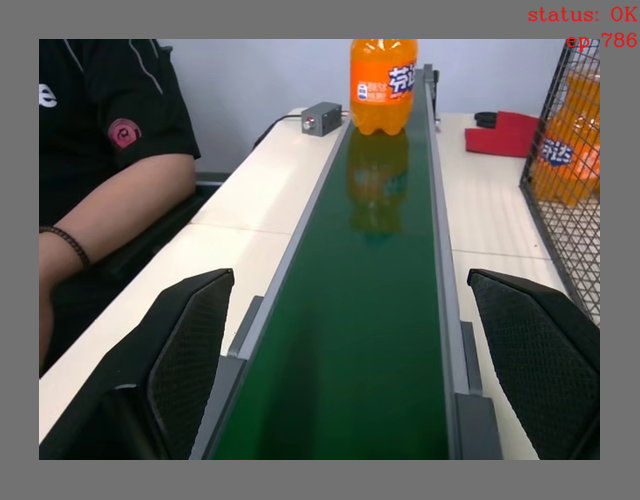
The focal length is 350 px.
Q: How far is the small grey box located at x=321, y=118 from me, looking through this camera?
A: 0.526 metres
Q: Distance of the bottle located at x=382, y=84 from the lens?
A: 0.315 metres
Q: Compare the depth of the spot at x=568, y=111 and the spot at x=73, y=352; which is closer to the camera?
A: The spot at x=73, y=352
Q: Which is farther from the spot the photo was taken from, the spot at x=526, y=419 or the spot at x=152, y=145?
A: The spot at x=152, y=145
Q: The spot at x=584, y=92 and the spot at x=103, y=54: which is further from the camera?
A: The spot at x=103, y=54
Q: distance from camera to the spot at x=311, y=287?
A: 0.180 metres
